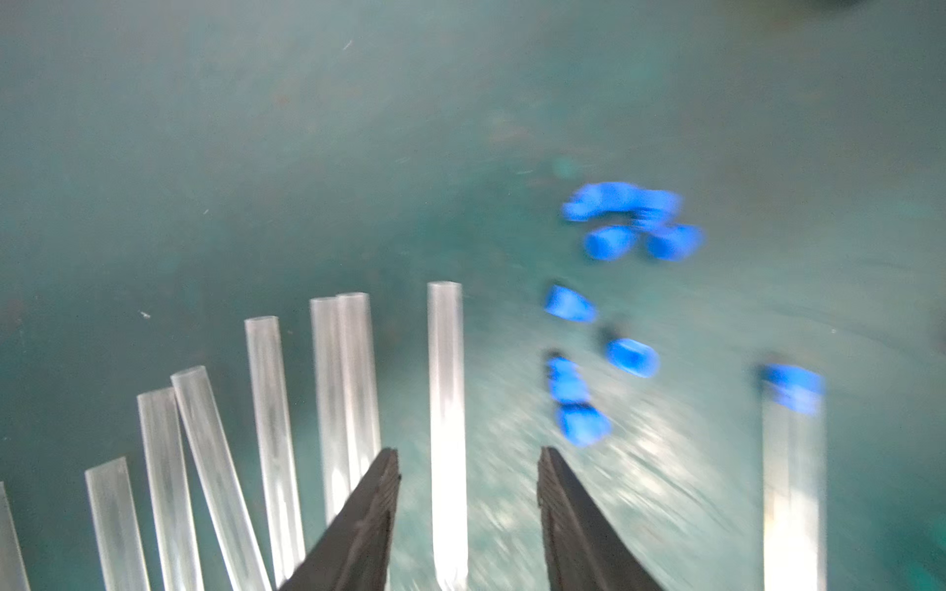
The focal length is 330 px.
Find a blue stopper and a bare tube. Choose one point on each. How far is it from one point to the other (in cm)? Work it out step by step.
Blue stopper: pixel (632, 355), depth: about 17.9 cm
Bare tube: pixel (192, 382), depth: about 18.7 cm
Offset across the image: about 24.6 cm
Depth offset = 18.7 - 17.9 = 0.8 cm
Straight-line distance = sqrt(offset across the image^2 + depth offset^2) = sqrt(24.6^2 + 0.8^2) = 24.6 cm
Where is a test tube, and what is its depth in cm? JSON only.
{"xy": [445, 292], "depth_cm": 19.3}
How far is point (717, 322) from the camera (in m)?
0.19
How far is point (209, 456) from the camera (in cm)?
18.2
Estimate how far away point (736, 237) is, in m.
0.20
